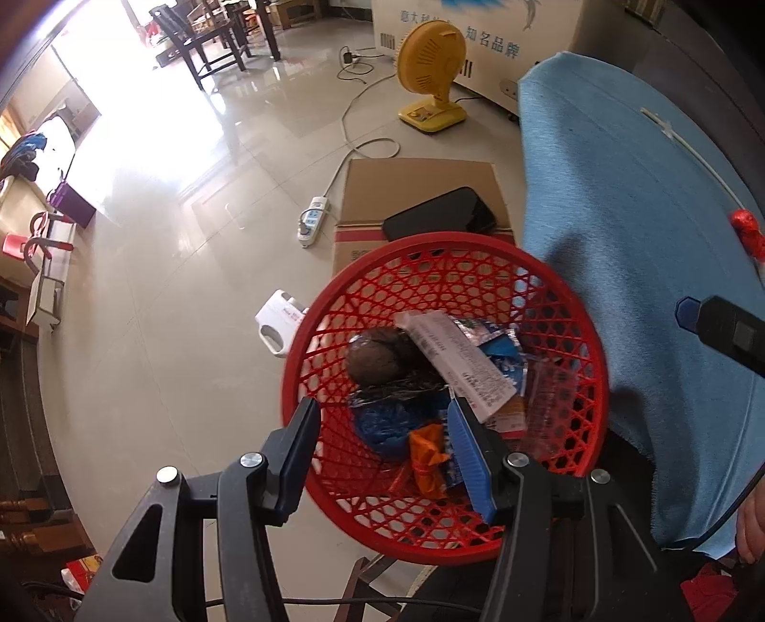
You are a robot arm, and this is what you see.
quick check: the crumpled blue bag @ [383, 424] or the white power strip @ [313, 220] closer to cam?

crumpled blue bag

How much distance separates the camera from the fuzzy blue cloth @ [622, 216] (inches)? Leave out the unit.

5.9

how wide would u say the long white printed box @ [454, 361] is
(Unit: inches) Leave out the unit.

1.4

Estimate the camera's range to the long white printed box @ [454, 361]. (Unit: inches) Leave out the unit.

8.6

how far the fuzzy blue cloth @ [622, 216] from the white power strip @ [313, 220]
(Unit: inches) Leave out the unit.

30.7

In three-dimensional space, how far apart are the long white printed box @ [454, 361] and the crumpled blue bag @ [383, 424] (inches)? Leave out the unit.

3.0

